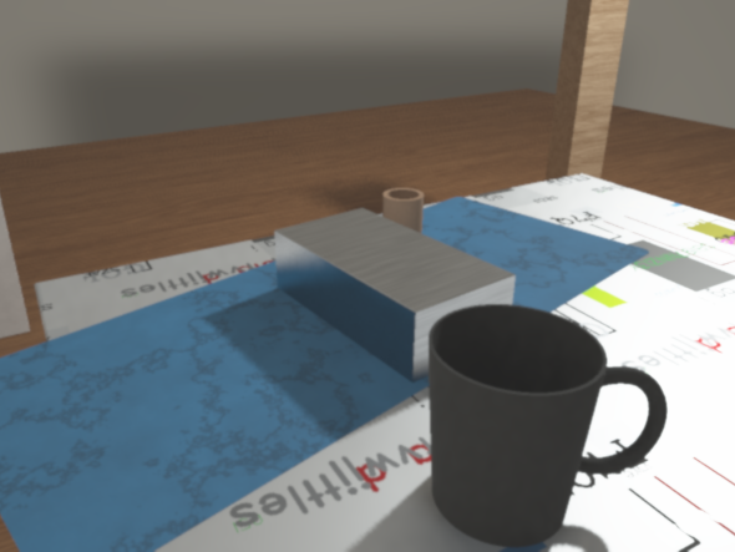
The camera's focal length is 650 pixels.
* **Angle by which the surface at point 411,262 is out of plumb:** 90 deg
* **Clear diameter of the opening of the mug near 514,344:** 8.7cm
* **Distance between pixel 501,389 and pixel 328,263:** 26.1cm
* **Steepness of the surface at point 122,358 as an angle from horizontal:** 0 deg
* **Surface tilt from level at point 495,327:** 87 deg
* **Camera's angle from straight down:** 64 deg
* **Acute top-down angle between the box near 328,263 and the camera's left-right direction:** 52 deg
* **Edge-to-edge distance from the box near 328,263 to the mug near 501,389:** 7.6cm
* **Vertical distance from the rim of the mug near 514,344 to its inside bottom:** 10.2cm
